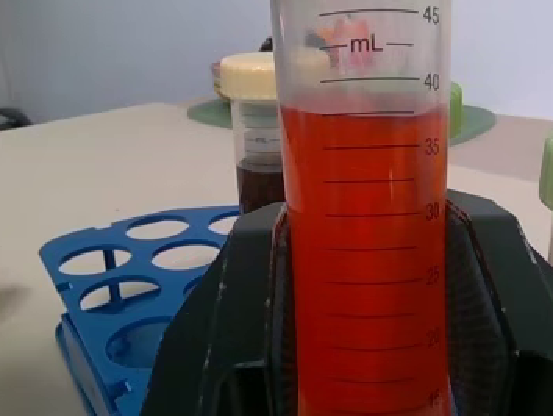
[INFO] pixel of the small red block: not visible
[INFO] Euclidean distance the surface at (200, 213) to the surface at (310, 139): 8.0 inches
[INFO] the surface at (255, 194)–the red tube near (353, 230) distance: 5.6 inches
